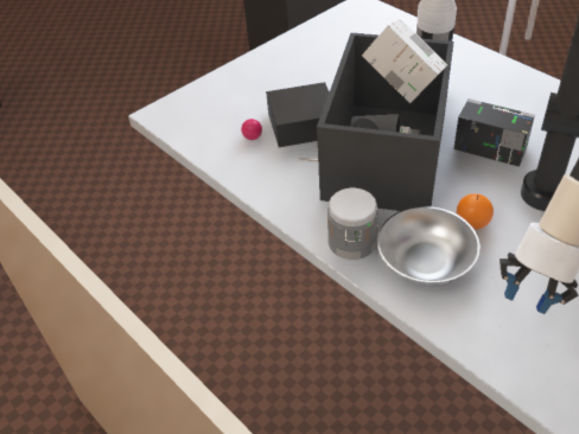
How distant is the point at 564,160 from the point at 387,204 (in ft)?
1.004

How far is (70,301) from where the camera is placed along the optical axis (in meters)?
0.970

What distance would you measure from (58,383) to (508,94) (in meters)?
1.389

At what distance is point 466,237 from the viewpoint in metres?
1.089

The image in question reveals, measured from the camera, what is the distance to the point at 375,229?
1078mm

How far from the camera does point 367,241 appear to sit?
1.076 m

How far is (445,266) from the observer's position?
1080 mm

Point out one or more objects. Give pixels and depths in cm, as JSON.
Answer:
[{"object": "jar", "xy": [352, 223], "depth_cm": 104.2}, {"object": "box", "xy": [403, 59], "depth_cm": 115.9}]

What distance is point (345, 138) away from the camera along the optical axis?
3.576 feet

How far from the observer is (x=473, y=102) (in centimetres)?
125.6

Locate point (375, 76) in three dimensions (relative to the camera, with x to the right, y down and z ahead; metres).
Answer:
(0.174, -0.284, 1.333)

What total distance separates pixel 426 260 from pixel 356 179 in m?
0.185

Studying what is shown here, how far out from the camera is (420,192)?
1.134 meters

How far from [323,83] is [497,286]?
0.566 meters

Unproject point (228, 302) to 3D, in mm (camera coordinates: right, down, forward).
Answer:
(-182, 258, 2008)
